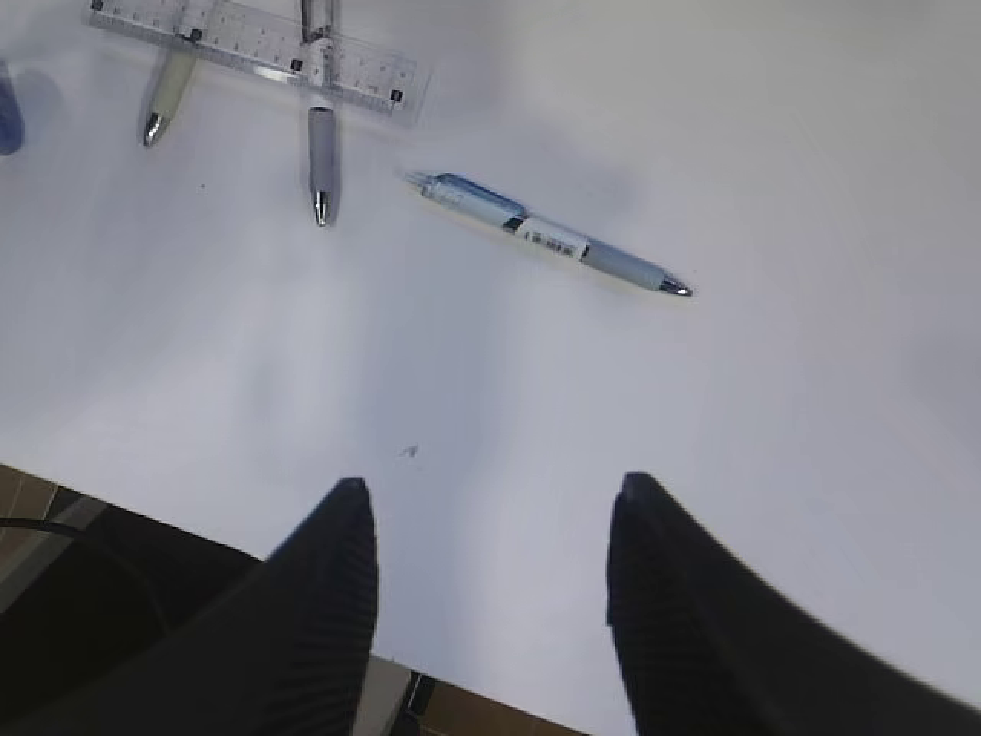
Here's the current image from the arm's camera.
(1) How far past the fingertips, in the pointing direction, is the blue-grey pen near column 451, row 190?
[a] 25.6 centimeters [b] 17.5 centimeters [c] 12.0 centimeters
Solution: a
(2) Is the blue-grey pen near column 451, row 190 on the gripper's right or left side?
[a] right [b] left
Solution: b
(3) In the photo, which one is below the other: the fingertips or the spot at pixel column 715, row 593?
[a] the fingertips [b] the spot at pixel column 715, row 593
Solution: b
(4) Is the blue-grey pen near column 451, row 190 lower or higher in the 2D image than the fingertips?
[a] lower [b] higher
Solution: b
